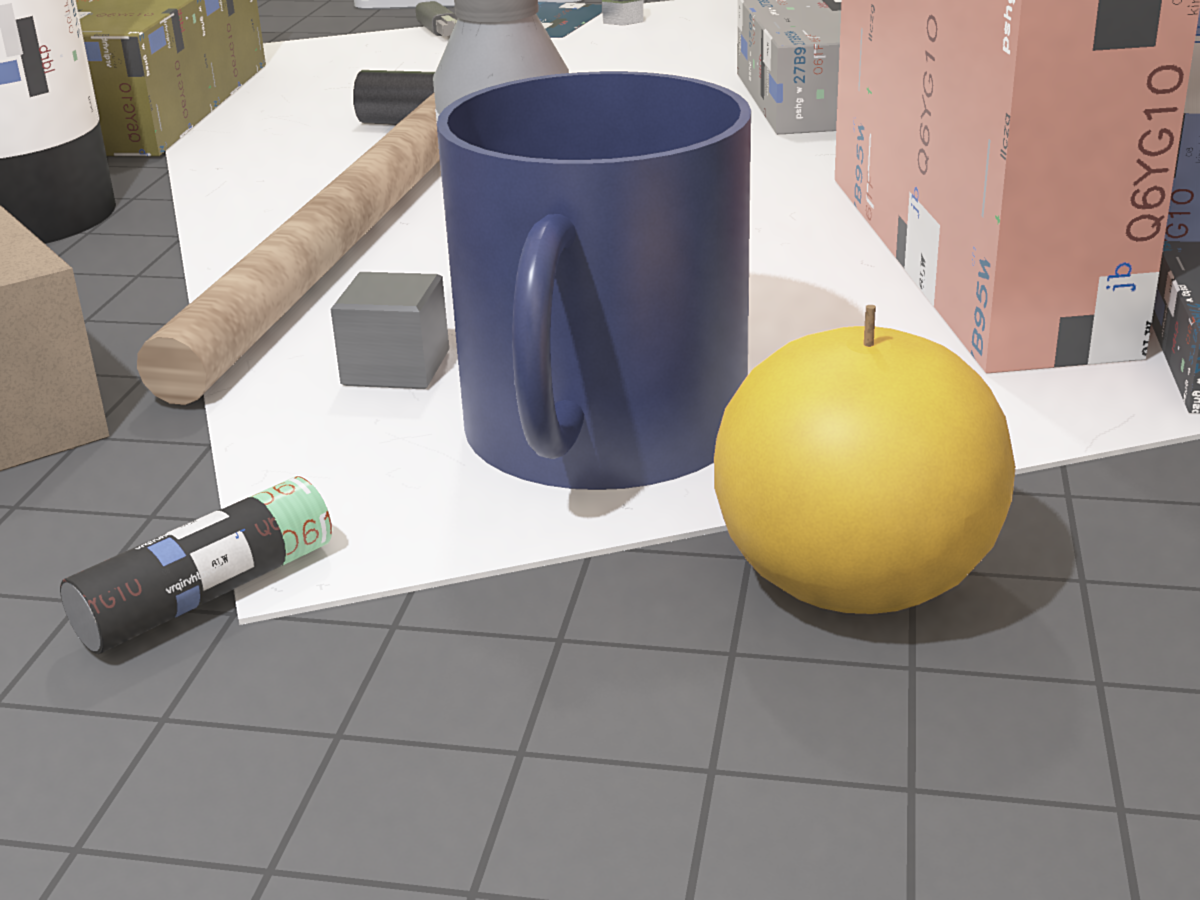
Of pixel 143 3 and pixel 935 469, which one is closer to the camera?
pixel 935 469

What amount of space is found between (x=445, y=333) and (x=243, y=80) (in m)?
0.395

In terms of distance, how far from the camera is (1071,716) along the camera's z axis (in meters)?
0.353

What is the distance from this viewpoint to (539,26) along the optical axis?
54.3cm

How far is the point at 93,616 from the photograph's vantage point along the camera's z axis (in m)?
0.374

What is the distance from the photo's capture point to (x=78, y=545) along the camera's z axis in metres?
0.434

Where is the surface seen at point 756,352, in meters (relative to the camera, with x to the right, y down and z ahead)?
(0.054, -0.034, 0.526)

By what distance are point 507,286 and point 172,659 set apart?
0.135 m

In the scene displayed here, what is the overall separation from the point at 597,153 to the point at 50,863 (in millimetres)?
273

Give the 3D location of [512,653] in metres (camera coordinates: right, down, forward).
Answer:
(-0.022, 0.051, 0.382)

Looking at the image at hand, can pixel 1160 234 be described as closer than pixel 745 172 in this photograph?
No

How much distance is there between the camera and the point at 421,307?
0.497 meters

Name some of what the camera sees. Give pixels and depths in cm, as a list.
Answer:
- plug [436,18]: 93.2 cm
- hammer [299,242]: 57.0 cm

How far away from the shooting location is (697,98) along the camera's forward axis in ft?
1.526

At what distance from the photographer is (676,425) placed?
17.44 inches

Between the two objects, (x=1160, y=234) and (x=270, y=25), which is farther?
(x=270, y=25)

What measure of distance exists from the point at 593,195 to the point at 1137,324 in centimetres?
20.7

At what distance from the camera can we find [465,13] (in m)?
0.534
